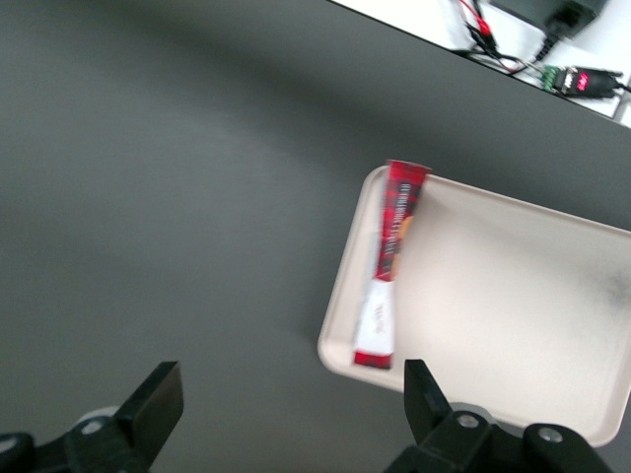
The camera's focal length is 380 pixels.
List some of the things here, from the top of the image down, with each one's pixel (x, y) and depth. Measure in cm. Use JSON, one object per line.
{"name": "beige plastic tray", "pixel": [520, 311], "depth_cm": 47.2}
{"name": "red and white packet", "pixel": [375, 332], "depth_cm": 37.5}

